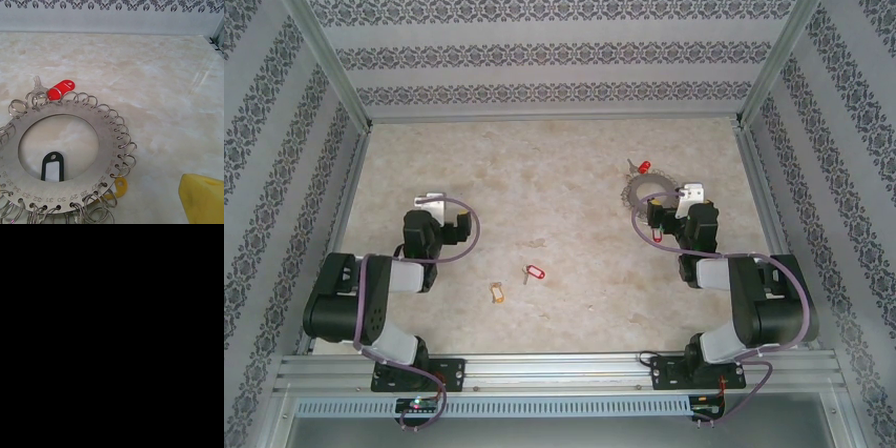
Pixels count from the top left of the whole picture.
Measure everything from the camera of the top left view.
**The flat numbered metal disc near column 100, row 140 - right of the hand or not? Write 1 for yes and 0 for no.**
1

**Which way must you shift to be aligned with the yellow tag near column 121, row 187: left or right?**
right

**Looking at the fingertips, which is closer: the black tag near column 51, row 165 or the red tag near column 61, row 89?**
black tag

**What's the distance from my viewpoint to the yellow tag near column 121, row 187, in millimeters? Number only.**
174

**To point my fingers straight at the yellow tag near column 121, row 187, up or down in my image?**
down

**Moving forward 200 millimetres along where it's aimed, does the hand stay short of the flat numbered metal disc near column 100, row 140? Write 1 for yes and 0 for no.**
0

